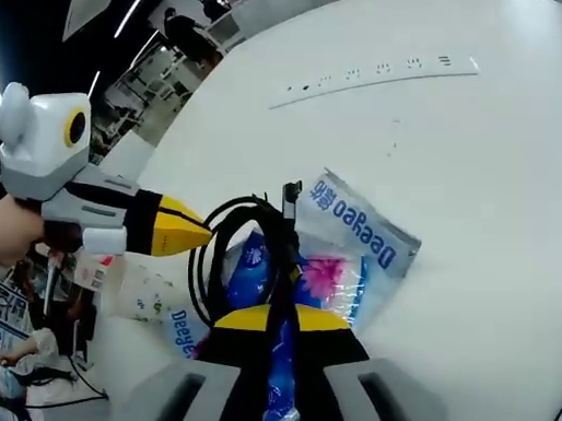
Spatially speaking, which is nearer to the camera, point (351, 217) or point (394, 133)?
point (351, 217)

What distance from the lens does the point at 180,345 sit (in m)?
0.170

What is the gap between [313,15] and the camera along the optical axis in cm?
52.5

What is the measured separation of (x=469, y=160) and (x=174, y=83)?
4670mm

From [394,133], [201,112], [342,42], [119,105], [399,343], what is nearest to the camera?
[399,343]

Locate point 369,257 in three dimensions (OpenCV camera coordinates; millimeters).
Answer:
(56, 30, 138)

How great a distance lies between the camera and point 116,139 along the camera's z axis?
13.377 ft

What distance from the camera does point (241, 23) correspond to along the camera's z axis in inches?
29.19

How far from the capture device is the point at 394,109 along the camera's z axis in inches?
7.71

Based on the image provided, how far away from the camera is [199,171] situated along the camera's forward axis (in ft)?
1.149

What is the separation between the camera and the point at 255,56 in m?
0.537

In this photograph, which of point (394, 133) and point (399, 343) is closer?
point (399, 343)

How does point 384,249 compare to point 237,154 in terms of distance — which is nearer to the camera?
point 384,249

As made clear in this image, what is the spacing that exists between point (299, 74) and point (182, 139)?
308 mm

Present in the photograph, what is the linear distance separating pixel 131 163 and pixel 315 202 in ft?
6.652

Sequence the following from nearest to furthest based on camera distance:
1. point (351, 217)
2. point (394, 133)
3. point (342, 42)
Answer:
point (351, 217) < point (394, 133) < point (342, 42)

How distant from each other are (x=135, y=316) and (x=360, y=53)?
1.477 feet

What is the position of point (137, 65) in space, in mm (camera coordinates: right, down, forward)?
(-3275, -3283, 3706)

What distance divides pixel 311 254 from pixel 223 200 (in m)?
0.153

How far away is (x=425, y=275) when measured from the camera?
12.2 centimetres

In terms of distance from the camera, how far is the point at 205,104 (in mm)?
530

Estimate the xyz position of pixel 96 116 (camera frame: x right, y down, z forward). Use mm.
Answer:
(-4130, -2074, 3613)

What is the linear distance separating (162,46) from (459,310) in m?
5.905
